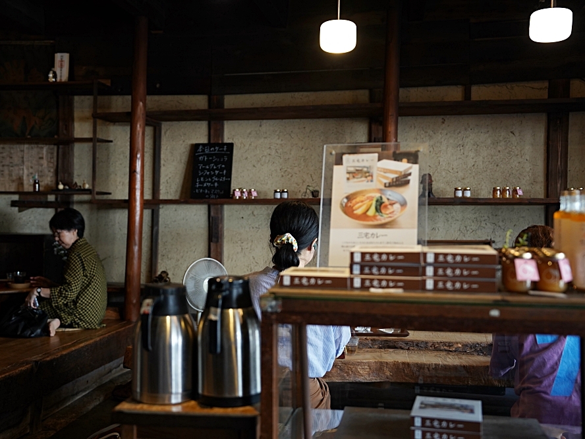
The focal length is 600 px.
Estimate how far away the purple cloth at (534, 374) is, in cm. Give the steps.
Edge pixels: (489, 373), (580, 373)
True size ≈ 28.6 cm
Apparent size = 580 - 489 = 91 px
Distance = focal length · true size / apparent size = 600 · 28.6 / 91 = 188.6 cm
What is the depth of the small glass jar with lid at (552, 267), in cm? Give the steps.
Edge pixels: (552, 248), (552, 291)
True size ≈ 9.4 cm
Apparent size = 291 - 248 = 43 px
Distance = focal length · true size / apparent size = 600 · 9.4 / 43 = 131.2 cm
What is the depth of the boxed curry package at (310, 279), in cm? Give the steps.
Edge pixels: (279, 276), (349, 278)
True size ≈ 16.2 cm
Apparent size = √((349 - 279)² + (278 - 276)²) = 70 px
Distance = focal length · true size / apparent size = 600 · 16.2 / 70 = 138.9 cm
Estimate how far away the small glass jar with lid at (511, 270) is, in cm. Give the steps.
Edge pixels: (515, 248), (516, 292)
True size ≈ 9.8 cm
Apparent size = √((516 - 515)² + (292 - 248)²) = 44 px
Distance = focal length · true size / apparent size = 600 · 9.8 / 44 = 133.6 cm
